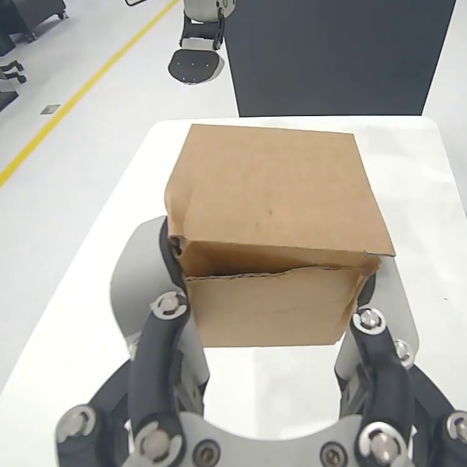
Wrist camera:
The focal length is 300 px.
1. Tell me how wide the carton at (x=271, y=223) is.
[1] 73 mm
[2] 49 mm
1
2. Estimate depth: the black mat at (x=344, y=35).
[1] 952 mm
[2] 630 mm
[3] 417 mm
1
3. Need depth of the carton at (x=271, y=223) from the camera.
[1] 103 mm
[2] 217 mm
[3] 458 mm
1
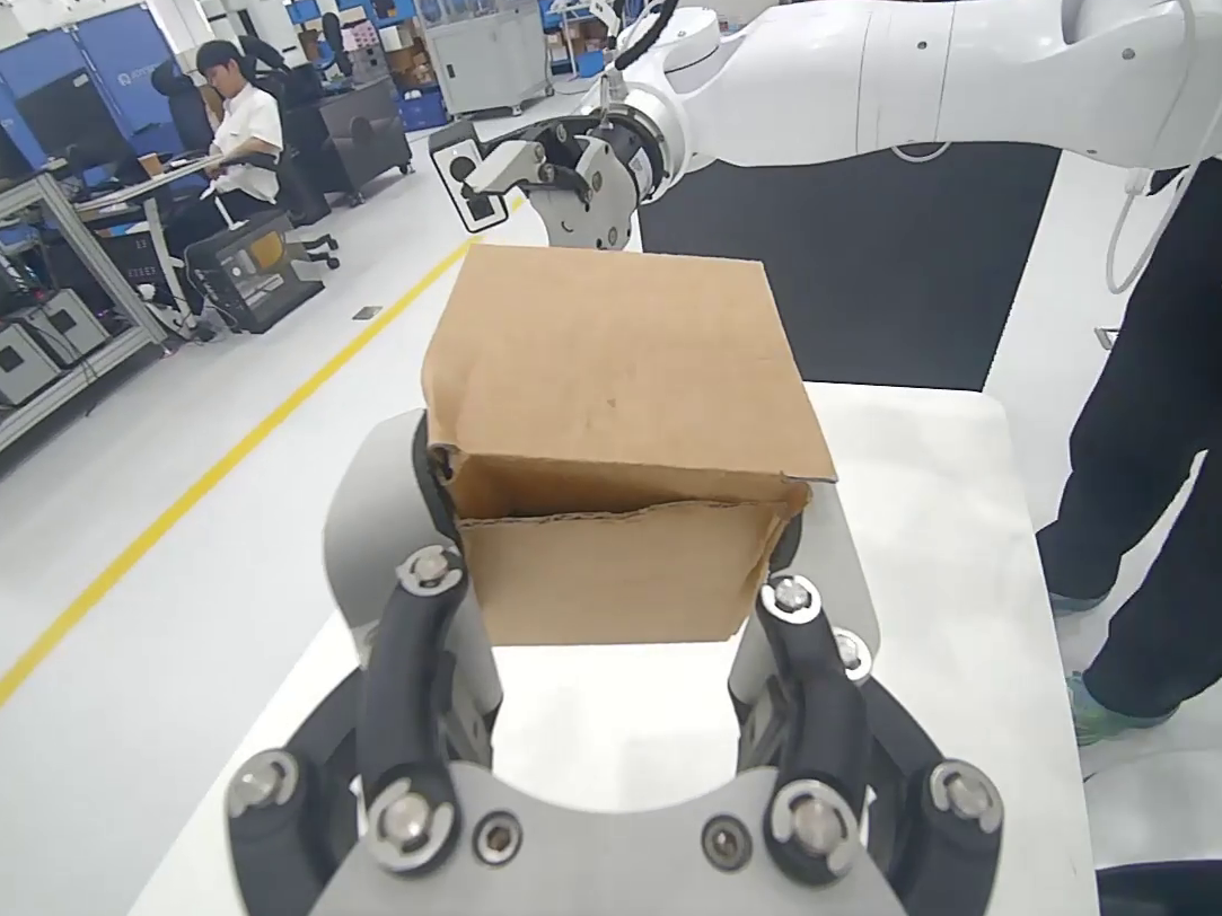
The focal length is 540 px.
4. Estimate depth: the carton at (x=621, y=382).
[1] 34 mm
[2] 205 mm
[3] 61 mm
[4] 112 mm
4
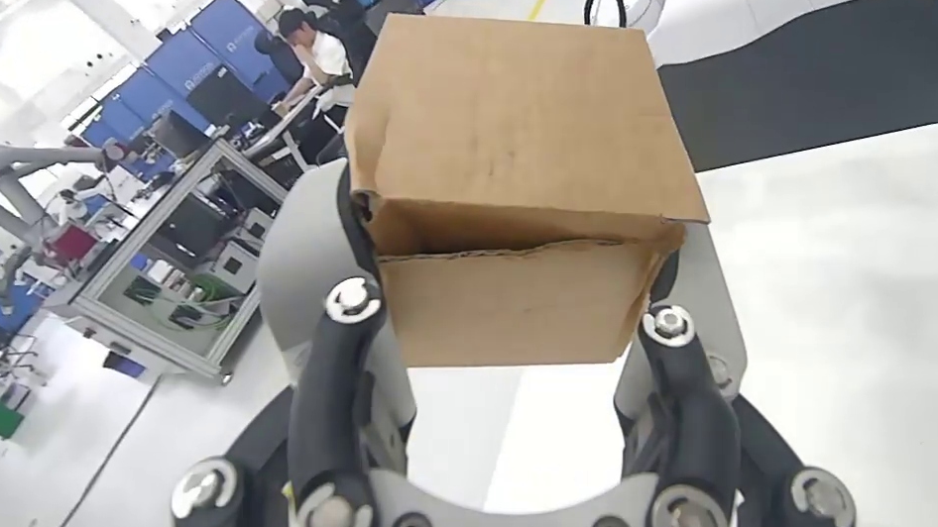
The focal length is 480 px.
5. Estimate depth: the carton at (x=518, y=154).
[1] 15 mm
[2] 105 mm
[3] 29 mm
[4] 55 mm
2
